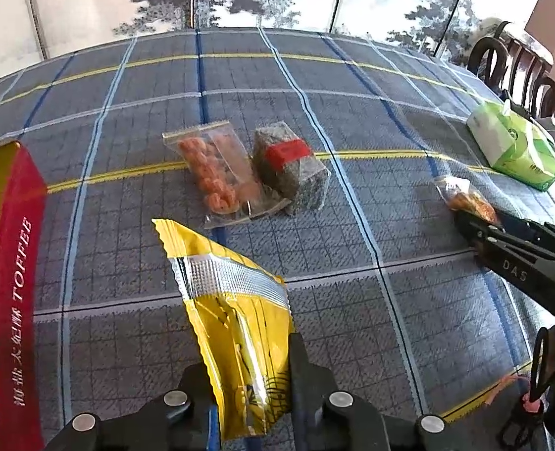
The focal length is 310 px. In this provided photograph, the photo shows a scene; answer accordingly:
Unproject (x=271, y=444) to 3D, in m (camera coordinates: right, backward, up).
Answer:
(-0.002, -0.124, -0.109)

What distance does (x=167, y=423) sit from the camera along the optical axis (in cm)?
6.0

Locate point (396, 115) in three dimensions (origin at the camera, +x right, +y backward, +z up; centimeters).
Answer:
(14.2, -32.8, 13.4)

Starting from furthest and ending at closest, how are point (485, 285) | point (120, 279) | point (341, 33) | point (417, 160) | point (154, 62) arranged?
point (341, 33), point (154, 62), point (417, 160), point (485, 285), point (120, 279)

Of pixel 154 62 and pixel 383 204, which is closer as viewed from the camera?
pixel 383 204

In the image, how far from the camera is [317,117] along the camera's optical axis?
11.50 inches

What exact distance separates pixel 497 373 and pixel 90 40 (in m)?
1.141

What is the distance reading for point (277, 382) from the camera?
0.291ft

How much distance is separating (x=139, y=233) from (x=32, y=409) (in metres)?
0.131

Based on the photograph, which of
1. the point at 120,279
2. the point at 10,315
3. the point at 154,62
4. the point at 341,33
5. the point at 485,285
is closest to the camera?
the point at 10,315

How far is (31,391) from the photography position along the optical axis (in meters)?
0.108

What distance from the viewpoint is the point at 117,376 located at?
0.433 ft

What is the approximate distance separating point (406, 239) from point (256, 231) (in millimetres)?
113

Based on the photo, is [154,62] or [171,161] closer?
[171,161]

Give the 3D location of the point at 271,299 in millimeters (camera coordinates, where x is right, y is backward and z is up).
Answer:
(-2, -114, -28)

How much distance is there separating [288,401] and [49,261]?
0.178m

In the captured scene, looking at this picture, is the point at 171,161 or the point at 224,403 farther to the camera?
the point at 171,161

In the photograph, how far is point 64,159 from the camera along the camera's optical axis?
8.58 inches

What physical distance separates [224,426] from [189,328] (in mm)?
86

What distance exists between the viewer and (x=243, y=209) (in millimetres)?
193

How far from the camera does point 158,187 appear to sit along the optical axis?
8.27 inches

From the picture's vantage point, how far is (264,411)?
0.081m

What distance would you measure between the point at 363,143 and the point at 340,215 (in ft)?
0.324
